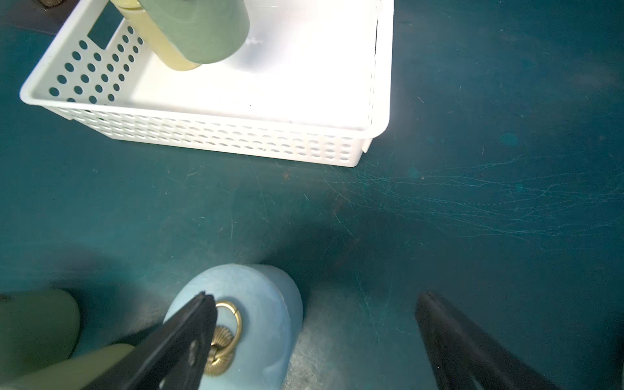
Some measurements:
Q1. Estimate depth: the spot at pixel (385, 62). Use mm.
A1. Depth: 204 millimetres.

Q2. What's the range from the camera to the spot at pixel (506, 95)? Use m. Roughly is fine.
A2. Estimated at 0.28 metres.

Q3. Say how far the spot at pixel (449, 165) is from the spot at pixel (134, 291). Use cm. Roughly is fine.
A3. Roughly 37 centimetres in a straight line.

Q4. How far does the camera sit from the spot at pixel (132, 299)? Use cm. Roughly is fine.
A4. Around 22 centimetres.

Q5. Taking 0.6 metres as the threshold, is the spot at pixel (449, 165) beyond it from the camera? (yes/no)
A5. No.

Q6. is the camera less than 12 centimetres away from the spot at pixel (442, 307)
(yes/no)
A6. Yes.

